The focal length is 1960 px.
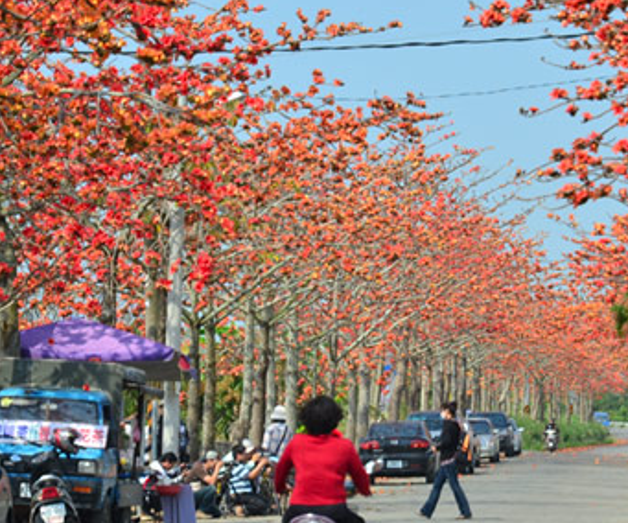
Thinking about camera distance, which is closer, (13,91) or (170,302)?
(13,91)

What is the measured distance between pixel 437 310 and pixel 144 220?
95.5 ft

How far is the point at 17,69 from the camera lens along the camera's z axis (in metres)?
21.9

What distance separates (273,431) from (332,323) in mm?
20638

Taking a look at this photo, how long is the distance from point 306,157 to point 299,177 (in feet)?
14.8

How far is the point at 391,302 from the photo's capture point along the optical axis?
2363 inches

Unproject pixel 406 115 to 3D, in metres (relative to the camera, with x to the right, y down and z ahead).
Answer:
(1.67, -2.66, 35.71)

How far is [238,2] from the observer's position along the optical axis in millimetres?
30973

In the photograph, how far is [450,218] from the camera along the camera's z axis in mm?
62523

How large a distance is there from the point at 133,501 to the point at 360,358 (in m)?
36.1

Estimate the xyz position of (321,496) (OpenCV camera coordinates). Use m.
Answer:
(0.05, 1.71, 14.32)

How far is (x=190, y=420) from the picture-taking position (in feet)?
140

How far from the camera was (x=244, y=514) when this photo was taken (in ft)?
105

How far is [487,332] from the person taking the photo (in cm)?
7953

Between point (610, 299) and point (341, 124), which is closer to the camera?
point (341, 124)

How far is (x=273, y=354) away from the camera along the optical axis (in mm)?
53897

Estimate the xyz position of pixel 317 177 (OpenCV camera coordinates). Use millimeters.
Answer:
(82, -1852, 43462)

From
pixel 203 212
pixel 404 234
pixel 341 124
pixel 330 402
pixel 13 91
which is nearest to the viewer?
pixel 330 402

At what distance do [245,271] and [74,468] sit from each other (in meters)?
20.6

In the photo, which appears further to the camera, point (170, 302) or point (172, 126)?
point (170, 302)

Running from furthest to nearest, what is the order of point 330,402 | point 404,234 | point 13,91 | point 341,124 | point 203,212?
point 404,234
point 341,124
point 203,212
point 13,91
point 330,402

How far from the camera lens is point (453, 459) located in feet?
96.6

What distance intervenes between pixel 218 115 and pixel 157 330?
20.7 m
